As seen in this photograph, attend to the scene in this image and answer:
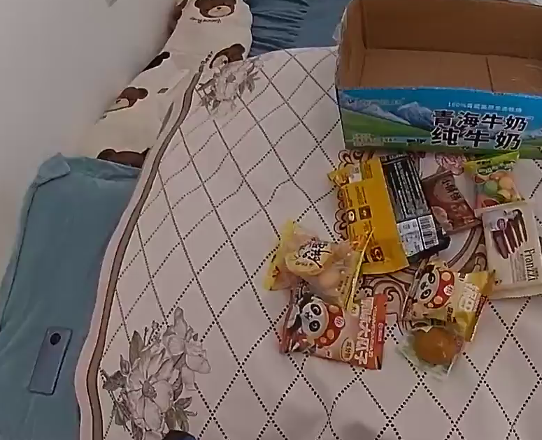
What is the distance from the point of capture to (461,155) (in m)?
0.46

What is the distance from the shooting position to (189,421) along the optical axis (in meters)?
0.41

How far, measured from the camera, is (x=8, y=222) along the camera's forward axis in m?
0.94

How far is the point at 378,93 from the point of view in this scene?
41.5cm

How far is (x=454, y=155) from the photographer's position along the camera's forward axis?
0.46 m
